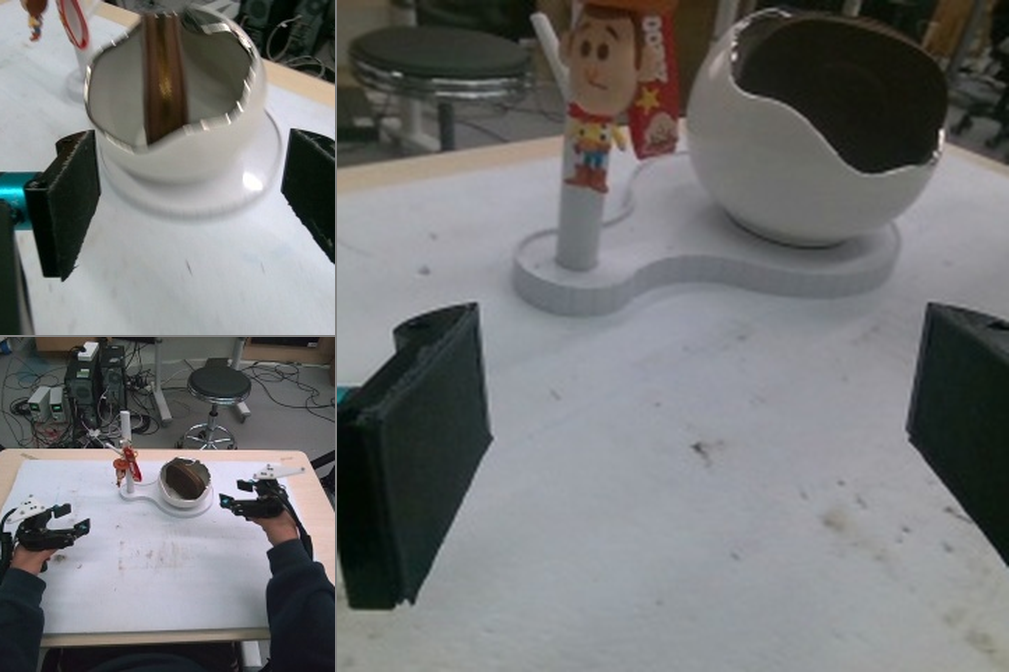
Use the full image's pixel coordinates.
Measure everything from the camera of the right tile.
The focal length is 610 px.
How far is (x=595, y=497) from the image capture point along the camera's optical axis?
0.196 meters

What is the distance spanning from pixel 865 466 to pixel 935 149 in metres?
0.178

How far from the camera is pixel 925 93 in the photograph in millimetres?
309

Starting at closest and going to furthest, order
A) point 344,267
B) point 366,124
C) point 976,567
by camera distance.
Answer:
point 976,567 → point 344,267 → point 366,124

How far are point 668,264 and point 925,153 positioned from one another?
0.472 ft

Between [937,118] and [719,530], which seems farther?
[937,118]

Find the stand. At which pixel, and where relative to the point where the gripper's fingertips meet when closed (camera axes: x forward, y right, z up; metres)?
[725, 267], offset (0.203, 0.022, 0.043)

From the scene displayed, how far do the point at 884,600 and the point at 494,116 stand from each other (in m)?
2.362

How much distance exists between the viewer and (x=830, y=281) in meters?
0.323

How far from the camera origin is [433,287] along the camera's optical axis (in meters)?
0.273

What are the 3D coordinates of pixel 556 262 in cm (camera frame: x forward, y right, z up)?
(28.3, -5.5, 3.5)

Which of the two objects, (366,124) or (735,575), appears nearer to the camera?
(735,575)

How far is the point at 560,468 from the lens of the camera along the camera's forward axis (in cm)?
20.2

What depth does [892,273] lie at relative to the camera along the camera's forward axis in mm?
367

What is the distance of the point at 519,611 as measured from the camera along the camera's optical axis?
0.161m

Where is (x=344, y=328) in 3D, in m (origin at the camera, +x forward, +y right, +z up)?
(0.238, -0.133, 0.003)

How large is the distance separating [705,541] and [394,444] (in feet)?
0.446

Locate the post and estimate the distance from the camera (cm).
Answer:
[579,223], 27.0 cm

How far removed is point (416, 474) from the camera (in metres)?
0.078
